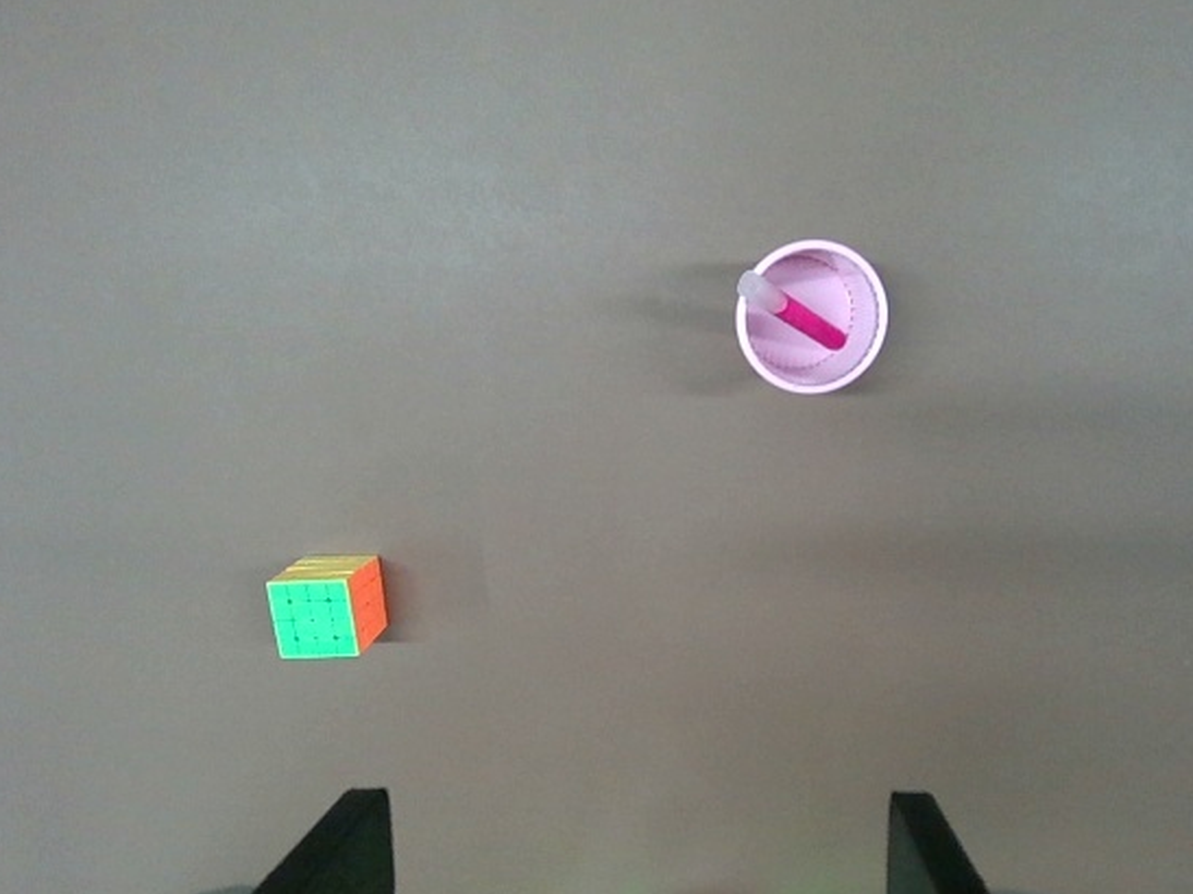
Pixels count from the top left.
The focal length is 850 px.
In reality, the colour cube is 8.1 centimeters wide.
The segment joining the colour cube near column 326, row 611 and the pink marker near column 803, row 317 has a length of 38.9 centimeters.
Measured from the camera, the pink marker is 54.2 centimeters away.
